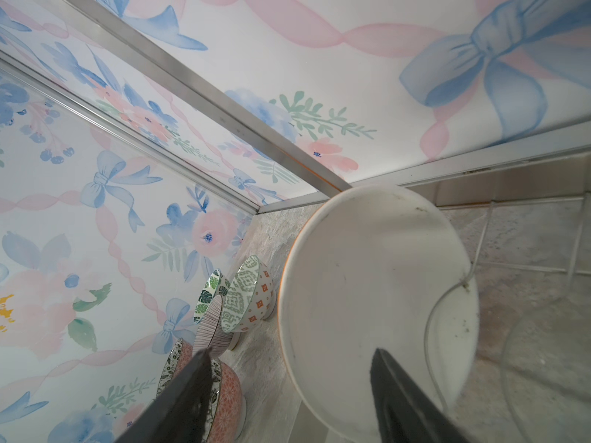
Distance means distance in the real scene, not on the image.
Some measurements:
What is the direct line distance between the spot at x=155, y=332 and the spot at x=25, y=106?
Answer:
In the real scene, the spot at x=155, y=332 and the spot at x=25, y=106 are separated by 60.3 cm, point to point.
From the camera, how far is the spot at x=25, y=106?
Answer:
The spot at x=25, y=106 has a depth from the camera of 56.8 cm.
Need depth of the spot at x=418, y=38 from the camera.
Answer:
The spot at x=418, y=38 appears at a camera distance of 18.9 cm.
